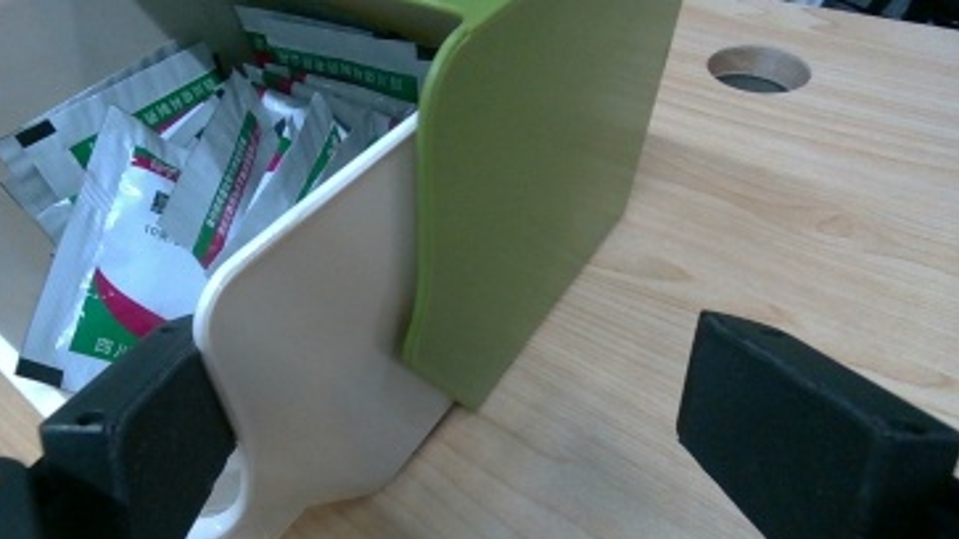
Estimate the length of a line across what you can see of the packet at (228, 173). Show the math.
Real size ~ 1.9 cm
Edge pixels: (191, 155), (255, 186)
Apparent size = sqrt((255 - 191)**2 + (186 - 155)**2) = 71 px
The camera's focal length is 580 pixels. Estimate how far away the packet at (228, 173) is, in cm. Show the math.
Distance = focal length * real size / apparent size = 580 * 1.9 / 71 = 15.5 cm
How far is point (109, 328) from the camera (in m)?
0.151
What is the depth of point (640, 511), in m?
0.167
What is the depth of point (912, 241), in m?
0.221
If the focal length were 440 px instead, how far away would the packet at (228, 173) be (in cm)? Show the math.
Distance = focal length * real size / apparent size = 440 * 1.9 / 71 = 11.8 cm
